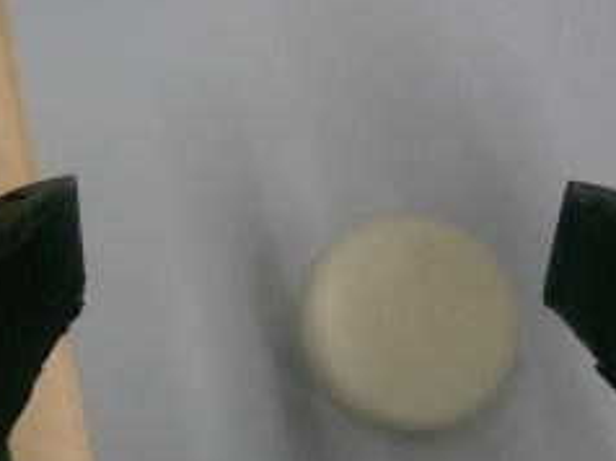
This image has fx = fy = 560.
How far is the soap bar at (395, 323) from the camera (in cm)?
16.8
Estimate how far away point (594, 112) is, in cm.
22.1
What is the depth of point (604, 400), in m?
0.197
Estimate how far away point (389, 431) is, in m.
0.161
